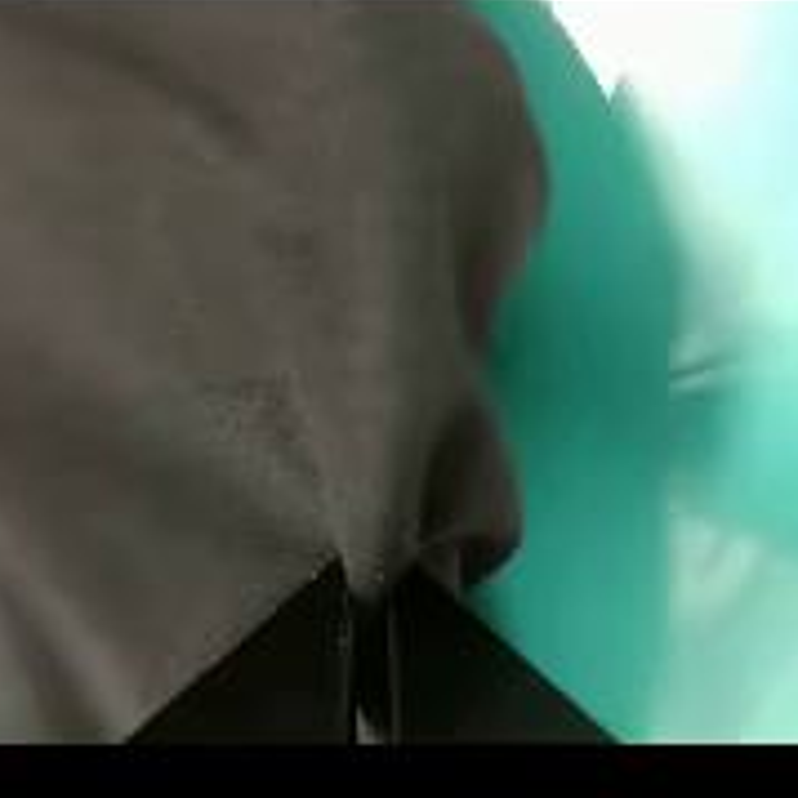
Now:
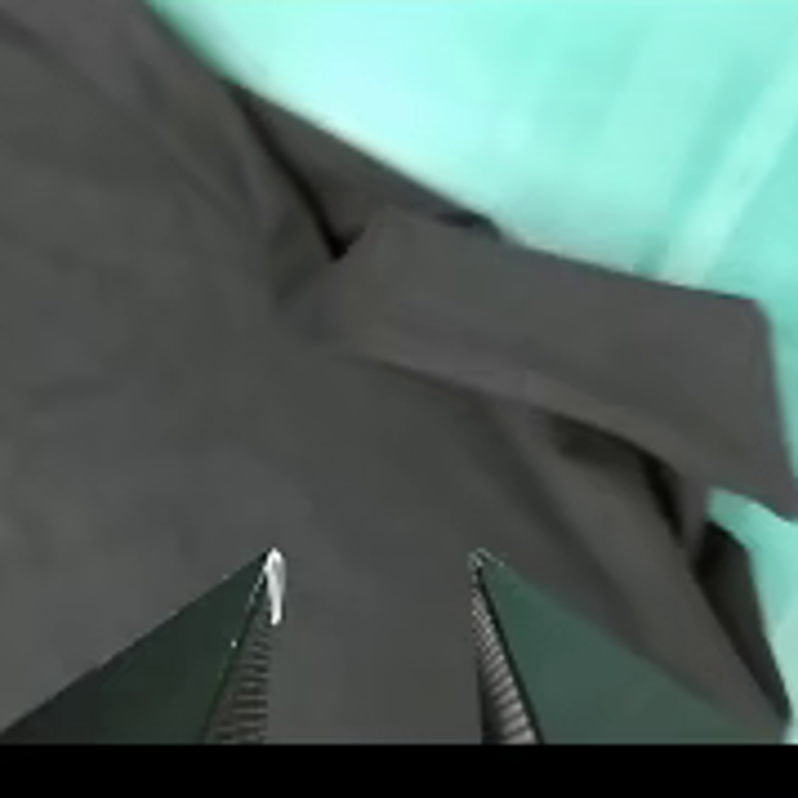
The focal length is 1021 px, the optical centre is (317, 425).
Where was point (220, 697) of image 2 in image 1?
on the gripper
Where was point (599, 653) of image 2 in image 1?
on the gripper
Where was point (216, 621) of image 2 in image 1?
on the gripper
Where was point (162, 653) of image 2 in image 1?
on the gripper
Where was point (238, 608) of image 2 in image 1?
on the gripper
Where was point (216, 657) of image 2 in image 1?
on the gripper
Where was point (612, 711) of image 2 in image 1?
on the gripper
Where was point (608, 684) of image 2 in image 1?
on the gripper
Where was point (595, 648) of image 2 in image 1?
on the gripper
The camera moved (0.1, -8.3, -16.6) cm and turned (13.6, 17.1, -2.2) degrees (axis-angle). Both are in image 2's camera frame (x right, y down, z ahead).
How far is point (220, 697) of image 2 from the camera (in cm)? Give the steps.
Match in image 1: it moves with the camera, so can't triangulate
Depth: about 15.5 cm
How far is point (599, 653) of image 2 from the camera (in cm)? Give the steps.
Match in image 1: it moves with the camera, so can't triangulate
Depth: about 14.9 cm
